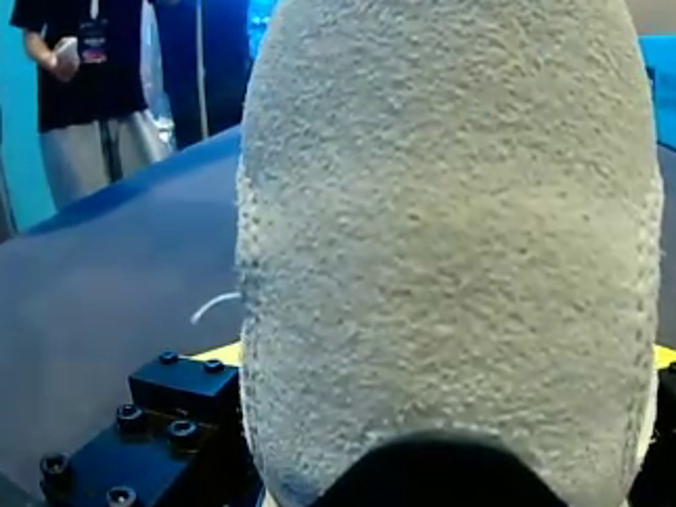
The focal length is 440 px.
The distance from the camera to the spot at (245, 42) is 194.5 centimetres.
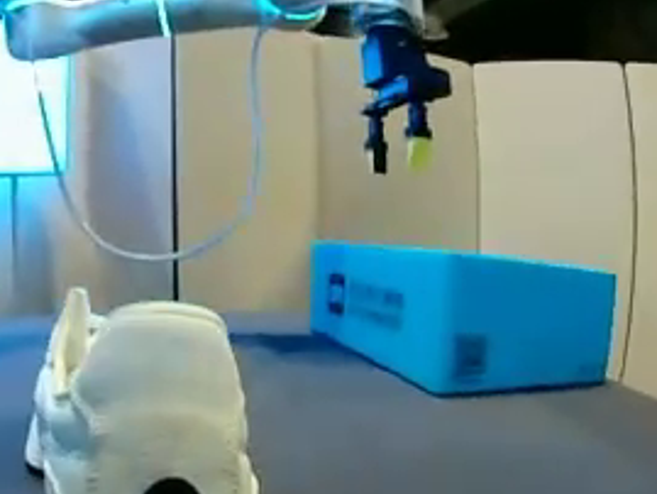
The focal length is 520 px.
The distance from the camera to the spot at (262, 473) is 29.4 centimetres.
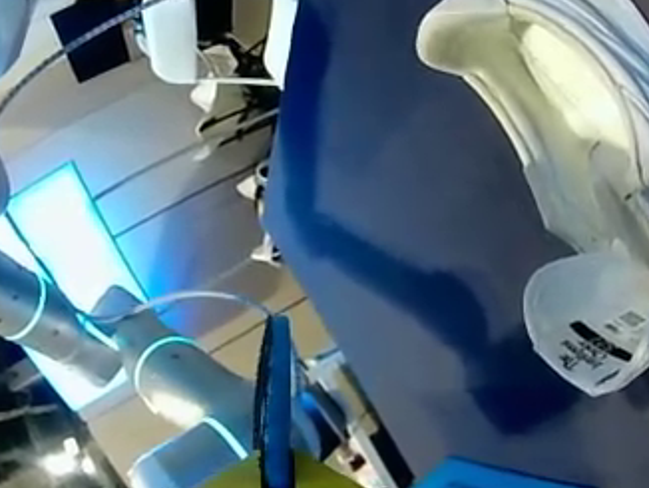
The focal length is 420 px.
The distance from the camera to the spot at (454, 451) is 64.9 centimetres.
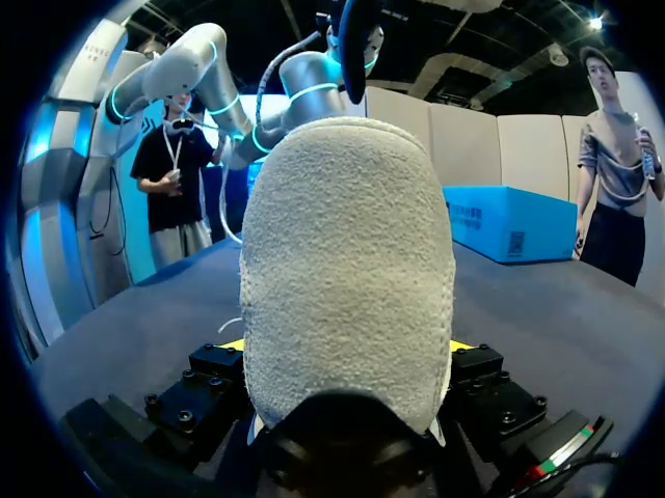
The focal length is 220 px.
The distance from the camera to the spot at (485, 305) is 20.1 centimetres.
